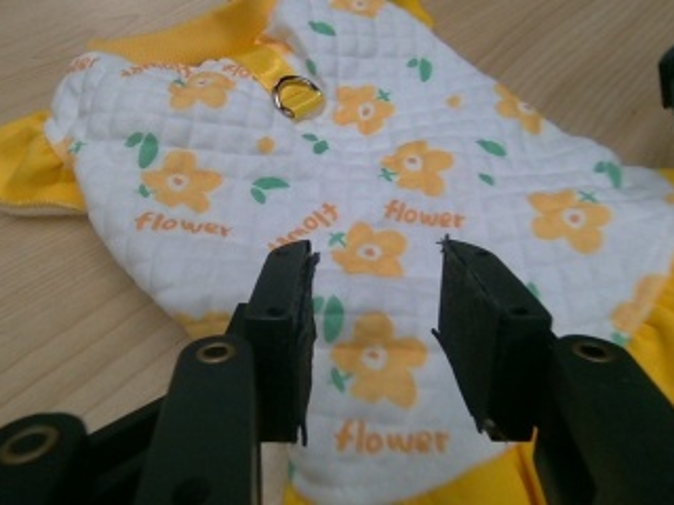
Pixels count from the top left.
[request] From this vantage point, how far off is the point at x=152, y=221, in mm? A rough figure will do. Tell me briefly.
[reply] 160 millimetres.
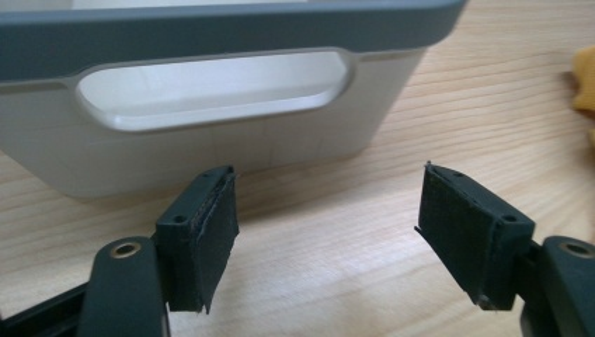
[request] From this vantage point, how far off is the point at x=423, y=301, in mm? A rough figure will do. Tell me briefly.
[reply] 135 millimetres.
